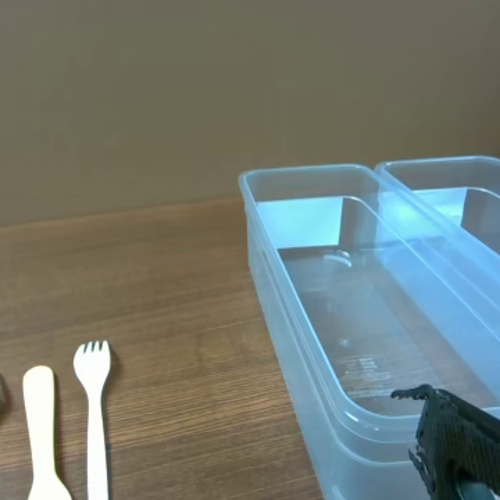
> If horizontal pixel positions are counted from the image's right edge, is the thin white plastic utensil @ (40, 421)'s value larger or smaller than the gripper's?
larger
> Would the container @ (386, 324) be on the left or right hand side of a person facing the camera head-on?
left
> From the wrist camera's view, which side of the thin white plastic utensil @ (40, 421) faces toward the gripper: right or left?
right
